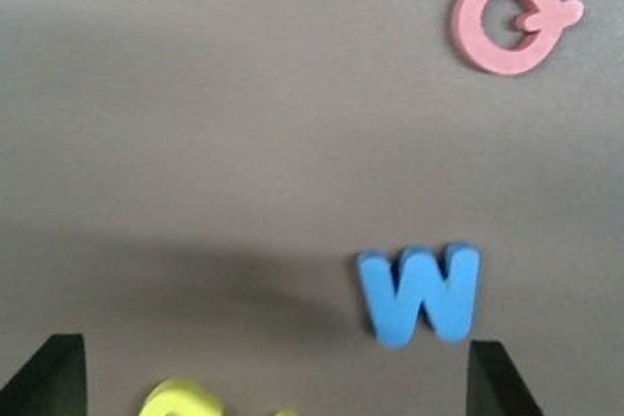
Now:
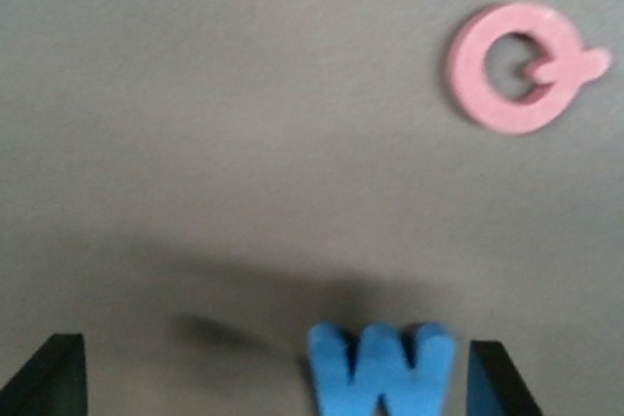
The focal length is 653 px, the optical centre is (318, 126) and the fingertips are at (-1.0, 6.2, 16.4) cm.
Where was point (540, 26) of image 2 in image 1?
out of view
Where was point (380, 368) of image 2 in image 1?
[420, 281]
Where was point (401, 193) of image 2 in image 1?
[422, 134]
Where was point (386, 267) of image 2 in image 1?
[415, 198]
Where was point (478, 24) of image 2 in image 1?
out of view
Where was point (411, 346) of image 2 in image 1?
[444, 260]
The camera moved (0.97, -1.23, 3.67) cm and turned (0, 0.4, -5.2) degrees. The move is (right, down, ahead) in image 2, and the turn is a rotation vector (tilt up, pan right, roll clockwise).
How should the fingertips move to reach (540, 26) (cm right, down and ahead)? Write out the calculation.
Match in image 1: out of view, so can't triangulate
Depth by eye ≈ 16.1 cm
Right of the camera = (x − centre x) × depth ÷ focal length = (540 − 318) × 16.1 ÷ 653 = 5.5 cm
Down from the camera = (y − centre y) × depth ÷ focal length = (26 − 126) × 16.1 ÷ 653 = -2.5 cm
From the fingertips = (right, down, depth) − fingertips = (5.5, -2.5, 16.1) − (-1.0, 6.2, 16.4) = (6.5, -8.7, -0.3) cm
Between the fingers? no
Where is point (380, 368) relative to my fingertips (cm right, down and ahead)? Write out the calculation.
Match in image 1: (420, 281)
Lens distortion: small
Corrected for the turn = (420, 281) rotated by (0, -0.4, 5.2) degrees = (401, 289)
Disparity in y = 289 − 368 = -79 px
Pixels from centre = 289 − 126 = 163 px
Depth = (focal length × move down − pixels from centre × move ahead) ÷ disparity = (653 × (-1.23) − 163 × 3.67) ÷ (-79) = (-803.19 − 598.21) ÷ (-79) = -1401.4 ÷ (-79) = 17.7 cm
Right of the camera = (x − centre x) × depth ÷ focal length = (380 − 318) × 17.7 ÷ 653 = 1.7 cm
Down from the camera = (y − centre y) × depth ÷ focal length = (368 − 126) × 17.7 ÷ 653 = 6.6 cm
From the fingertips = (right, down, depth) − fingertips = (1.7, 6.6, 17.7) − (-1.0, 6.2, 16.4) = (2.7, 0.4, 1.3) cm
Between the fingers? maybe
